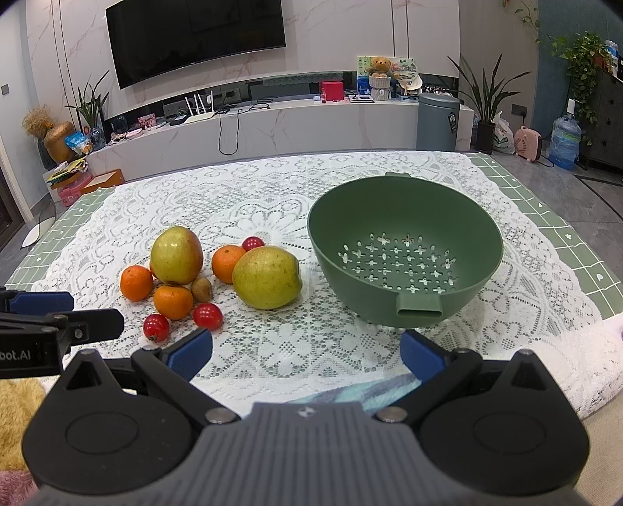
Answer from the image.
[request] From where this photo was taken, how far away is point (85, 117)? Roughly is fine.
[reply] 1.6m
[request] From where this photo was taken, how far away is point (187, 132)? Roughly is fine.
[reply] 1.7m
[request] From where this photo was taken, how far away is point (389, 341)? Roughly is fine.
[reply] 0.3m
